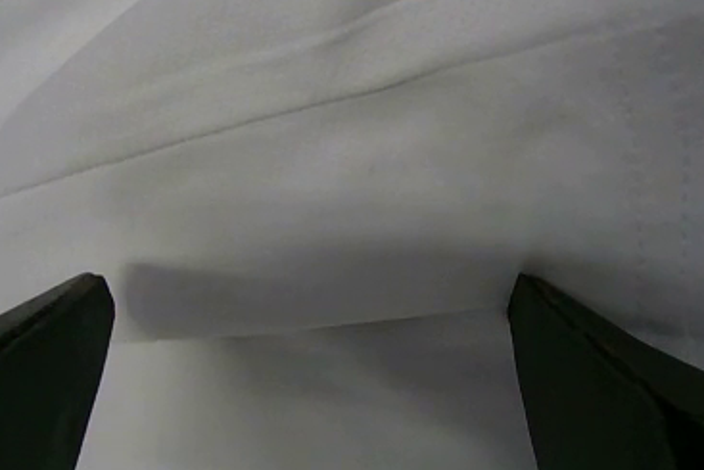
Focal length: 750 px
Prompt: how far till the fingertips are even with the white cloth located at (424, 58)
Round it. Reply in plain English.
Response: Looks like 3 cm.

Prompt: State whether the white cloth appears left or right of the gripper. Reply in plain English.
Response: Easy: right.

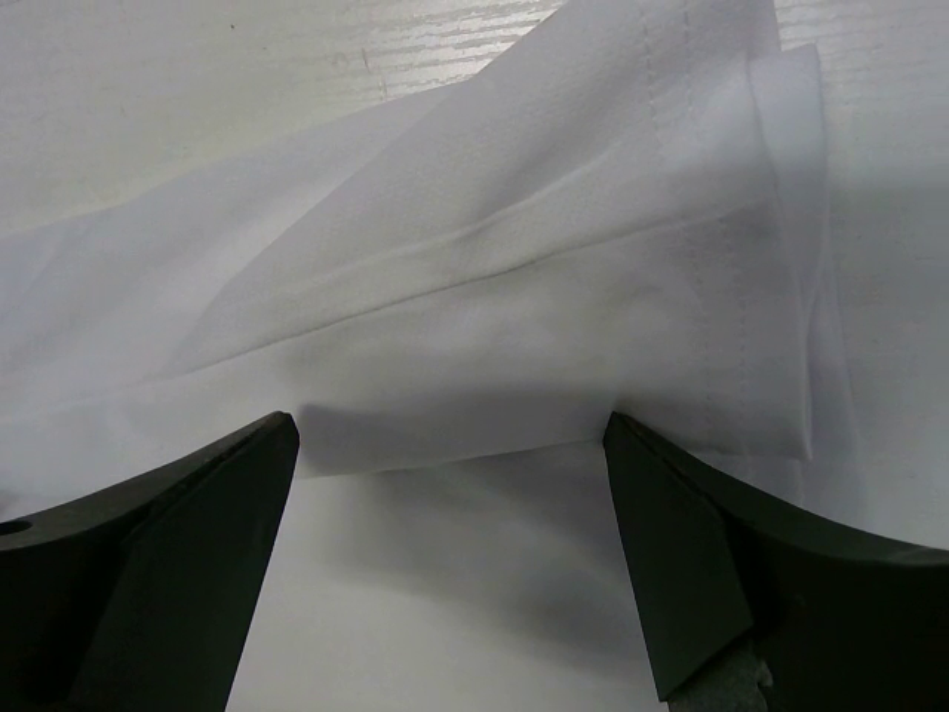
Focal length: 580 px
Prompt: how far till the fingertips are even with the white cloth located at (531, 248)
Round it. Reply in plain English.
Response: Looks like 3 cm.

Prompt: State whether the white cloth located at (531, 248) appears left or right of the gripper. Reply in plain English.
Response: Easy: right.

